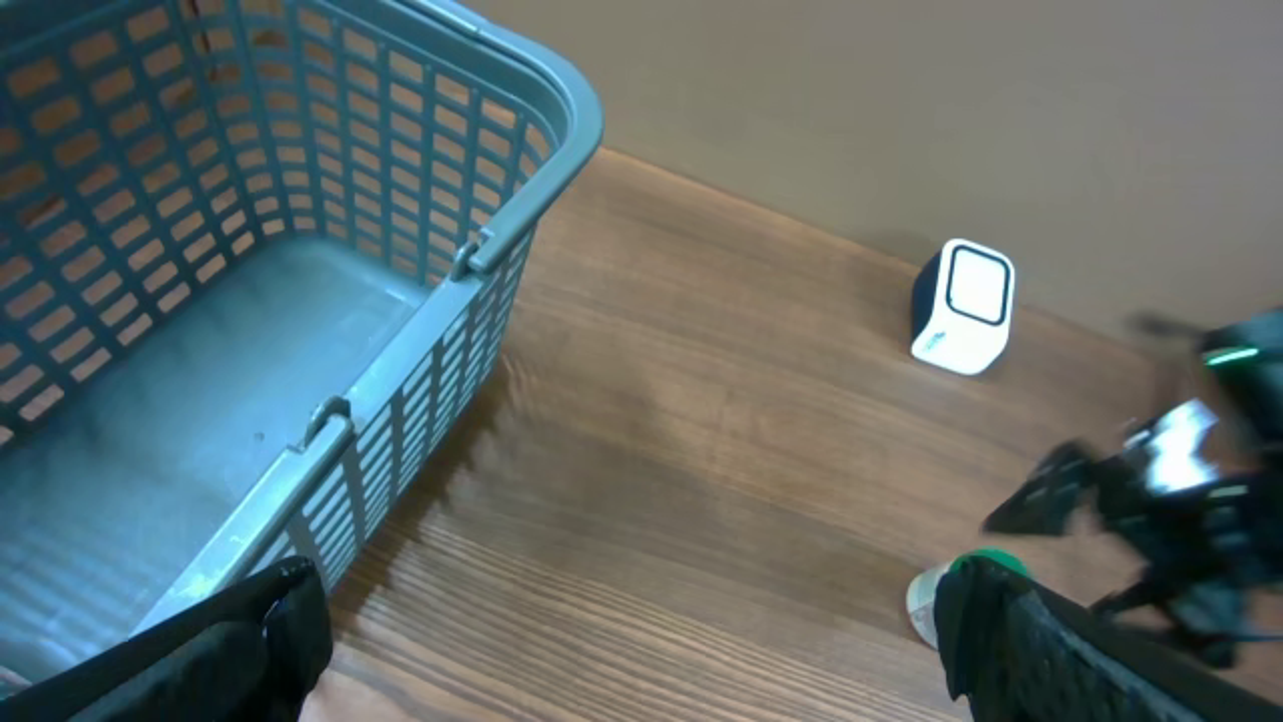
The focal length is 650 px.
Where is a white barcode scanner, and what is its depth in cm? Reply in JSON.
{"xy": [965, 287], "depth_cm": 70.1}
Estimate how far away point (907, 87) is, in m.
0.66
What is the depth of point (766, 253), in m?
0.76
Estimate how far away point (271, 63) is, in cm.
46.1
